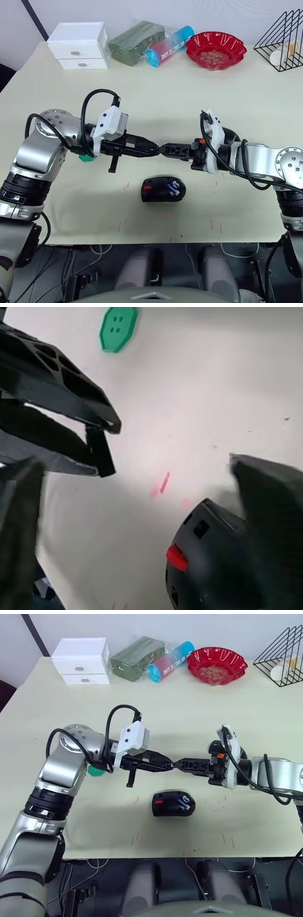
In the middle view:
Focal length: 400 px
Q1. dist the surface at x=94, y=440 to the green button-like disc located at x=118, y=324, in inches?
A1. 8.7 in.

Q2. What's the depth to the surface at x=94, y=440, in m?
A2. 0.122 m.

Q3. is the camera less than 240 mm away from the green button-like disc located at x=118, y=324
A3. No.

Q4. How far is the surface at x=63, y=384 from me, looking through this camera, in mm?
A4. 123 mm.

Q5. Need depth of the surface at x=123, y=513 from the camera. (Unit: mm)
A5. 276 mm.

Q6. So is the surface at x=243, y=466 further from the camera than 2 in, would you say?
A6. Yes.

